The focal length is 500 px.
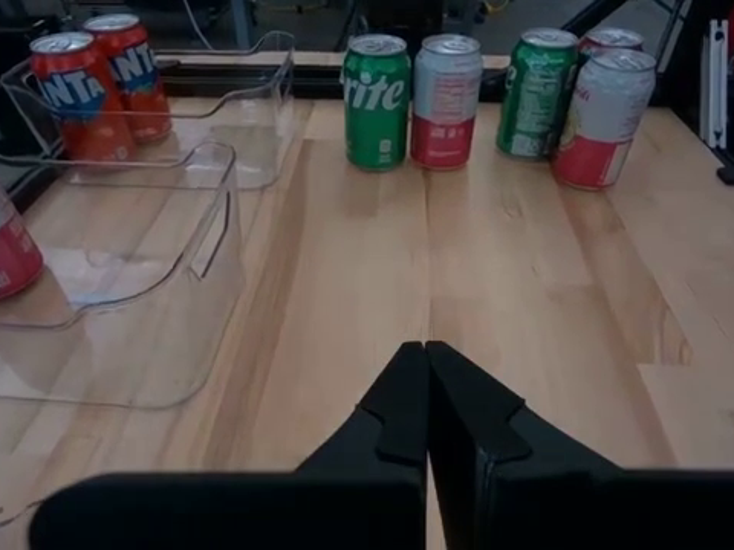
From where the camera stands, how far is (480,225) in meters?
0.461

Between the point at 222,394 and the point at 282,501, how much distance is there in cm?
30.9

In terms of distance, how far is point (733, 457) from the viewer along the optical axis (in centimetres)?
28.9

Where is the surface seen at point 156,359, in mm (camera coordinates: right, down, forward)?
(-146, 59, 344)

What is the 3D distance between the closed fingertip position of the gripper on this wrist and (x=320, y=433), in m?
0.212

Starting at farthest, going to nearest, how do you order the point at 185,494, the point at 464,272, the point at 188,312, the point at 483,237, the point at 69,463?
the point at 483,237 → the point at 464,272 → the point at 188,312 → the point at 69,463 → the point at 185,494

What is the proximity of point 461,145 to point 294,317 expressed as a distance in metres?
0.265

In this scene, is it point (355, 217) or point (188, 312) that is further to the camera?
point (355, 217)

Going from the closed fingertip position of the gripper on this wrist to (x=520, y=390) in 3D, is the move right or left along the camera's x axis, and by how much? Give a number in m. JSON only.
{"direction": "right", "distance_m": 0.090}

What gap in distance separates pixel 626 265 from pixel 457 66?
231 millimetres

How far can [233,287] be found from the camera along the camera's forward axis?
0.399 m

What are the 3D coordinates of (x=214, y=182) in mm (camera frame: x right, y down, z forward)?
(-158, -96, 517)

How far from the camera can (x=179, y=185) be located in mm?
513

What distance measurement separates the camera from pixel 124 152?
1.738 ft

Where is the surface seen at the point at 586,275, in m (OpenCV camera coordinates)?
(0.183, 0.001, 0.410)

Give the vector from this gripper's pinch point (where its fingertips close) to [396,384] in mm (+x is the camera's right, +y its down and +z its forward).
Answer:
(-6, -2, -28)

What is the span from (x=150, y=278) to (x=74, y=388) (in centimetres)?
10.9

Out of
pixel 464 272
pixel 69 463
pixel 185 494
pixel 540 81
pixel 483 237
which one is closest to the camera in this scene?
pixel 185 494

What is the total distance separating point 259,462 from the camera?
28.9 centimetres

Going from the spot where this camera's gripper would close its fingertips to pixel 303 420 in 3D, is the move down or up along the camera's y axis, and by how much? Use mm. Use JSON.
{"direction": "down", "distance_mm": 71}

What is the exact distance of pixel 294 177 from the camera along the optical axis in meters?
0.524

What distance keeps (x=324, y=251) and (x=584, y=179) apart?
0.273 m

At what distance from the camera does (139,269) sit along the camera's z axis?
41.5 centimetres

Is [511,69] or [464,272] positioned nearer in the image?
[464,272]

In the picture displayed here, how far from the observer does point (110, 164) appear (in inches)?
20.69

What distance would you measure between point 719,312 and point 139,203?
1.697 ft

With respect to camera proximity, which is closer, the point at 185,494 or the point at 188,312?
the point at 185,494
